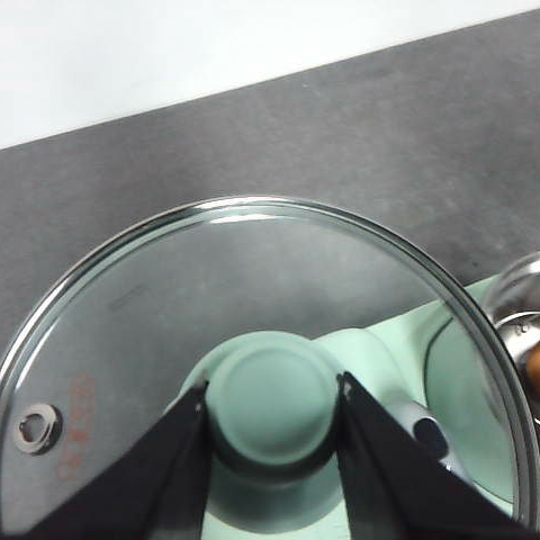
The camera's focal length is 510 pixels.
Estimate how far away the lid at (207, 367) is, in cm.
15.1
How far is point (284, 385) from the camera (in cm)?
10.7
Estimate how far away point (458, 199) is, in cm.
52.2
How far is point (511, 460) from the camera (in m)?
0.145
